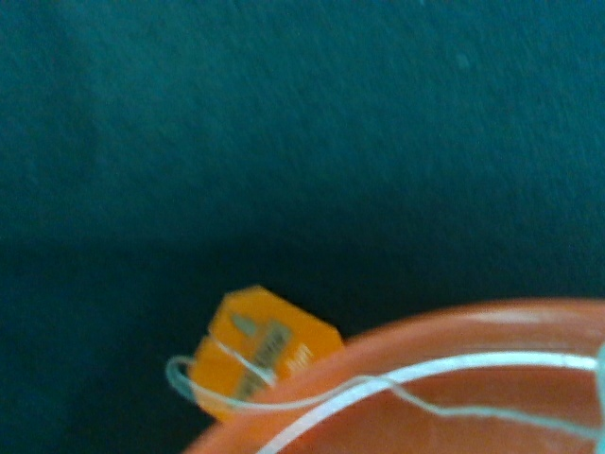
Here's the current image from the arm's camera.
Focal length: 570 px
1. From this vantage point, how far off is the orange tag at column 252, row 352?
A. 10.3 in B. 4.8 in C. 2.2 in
B. 4.8 in
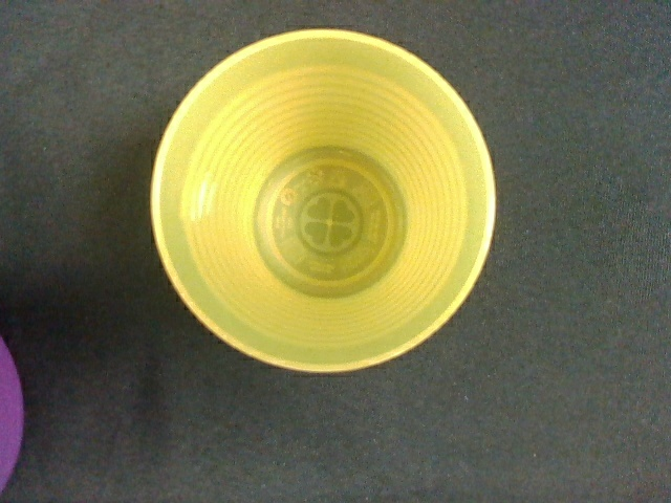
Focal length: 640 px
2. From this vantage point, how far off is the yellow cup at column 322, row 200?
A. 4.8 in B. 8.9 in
B. 8.9 in
